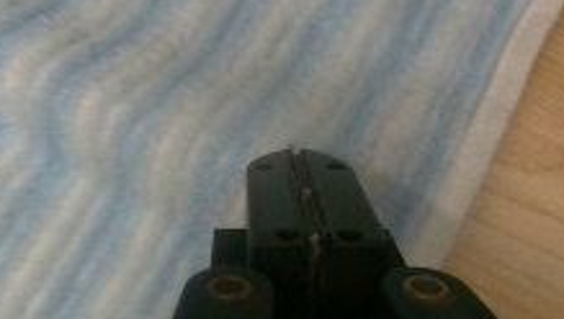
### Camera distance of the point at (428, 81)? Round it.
The point at (428, 81) sits about 0.13 m away.

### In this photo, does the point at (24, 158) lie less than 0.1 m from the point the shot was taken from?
No.

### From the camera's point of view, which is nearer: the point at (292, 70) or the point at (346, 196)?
It looks like the point at (346, 196) is nearer.

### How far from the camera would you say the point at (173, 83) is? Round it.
The depth is 0.13 m.

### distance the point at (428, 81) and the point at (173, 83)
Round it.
Looks like 0.06 m.

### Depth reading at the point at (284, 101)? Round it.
Roughly 0.13 m from the viewpoint.

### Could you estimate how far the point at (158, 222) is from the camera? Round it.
The point at (158, 222) sits about 0.13 m away.

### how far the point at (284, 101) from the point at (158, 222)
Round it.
The distance is about 0.04 m.

